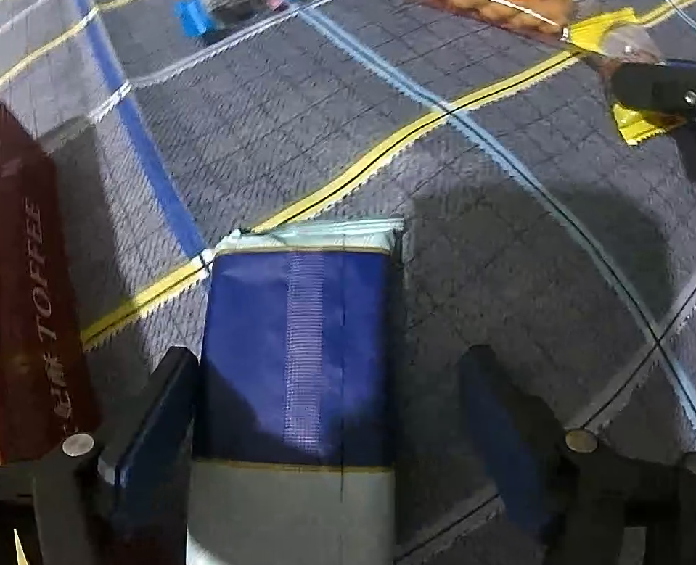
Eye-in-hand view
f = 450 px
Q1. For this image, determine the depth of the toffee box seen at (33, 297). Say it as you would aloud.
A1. twelve centimetres

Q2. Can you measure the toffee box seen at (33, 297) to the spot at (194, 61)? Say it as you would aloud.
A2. thirteen centimetres

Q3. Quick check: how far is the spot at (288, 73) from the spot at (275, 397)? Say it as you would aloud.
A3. fourteen centimetres

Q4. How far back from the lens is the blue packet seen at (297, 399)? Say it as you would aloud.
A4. eleven centimetres

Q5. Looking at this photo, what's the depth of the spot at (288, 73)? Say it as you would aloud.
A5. seventeen centimetres

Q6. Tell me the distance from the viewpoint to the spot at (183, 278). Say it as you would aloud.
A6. fourteen centimetres

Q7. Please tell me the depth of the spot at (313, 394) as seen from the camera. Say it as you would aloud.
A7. eleven centimetres

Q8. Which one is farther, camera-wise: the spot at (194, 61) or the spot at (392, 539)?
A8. the spot at (194, 61)

